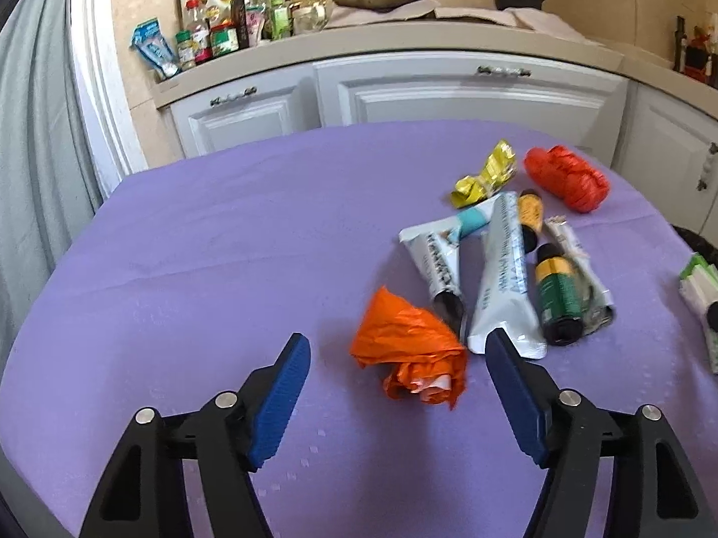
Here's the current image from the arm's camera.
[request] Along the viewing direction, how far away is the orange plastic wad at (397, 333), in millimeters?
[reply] 120mm
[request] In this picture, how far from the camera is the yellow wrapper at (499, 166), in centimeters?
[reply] 26.5cm
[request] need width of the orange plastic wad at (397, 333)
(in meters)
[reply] 0.050m
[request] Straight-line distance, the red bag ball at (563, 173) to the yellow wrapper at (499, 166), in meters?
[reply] 0.061m
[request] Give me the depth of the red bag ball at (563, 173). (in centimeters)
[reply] 23.3cm
